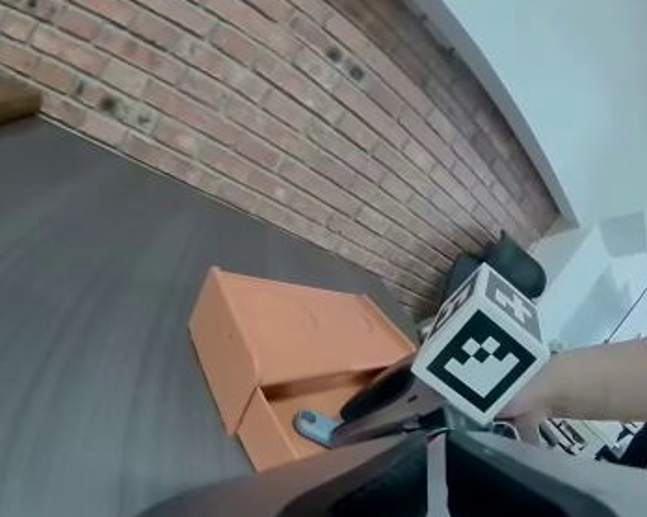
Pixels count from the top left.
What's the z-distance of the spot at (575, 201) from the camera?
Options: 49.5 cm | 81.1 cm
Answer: 81.1 cm
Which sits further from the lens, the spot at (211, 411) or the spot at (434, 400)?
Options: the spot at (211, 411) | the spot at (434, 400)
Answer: the spot at (211, 411)
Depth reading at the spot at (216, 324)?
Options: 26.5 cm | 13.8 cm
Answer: 26.5 cm
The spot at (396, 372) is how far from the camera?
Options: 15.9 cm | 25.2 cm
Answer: 25.2 cm
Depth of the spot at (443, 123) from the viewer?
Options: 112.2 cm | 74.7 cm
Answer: 74.7 cm
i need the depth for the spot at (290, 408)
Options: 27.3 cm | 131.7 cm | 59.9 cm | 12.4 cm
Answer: 27.3 cm
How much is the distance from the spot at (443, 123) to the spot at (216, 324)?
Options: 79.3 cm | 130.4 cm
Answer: 79.3 cm
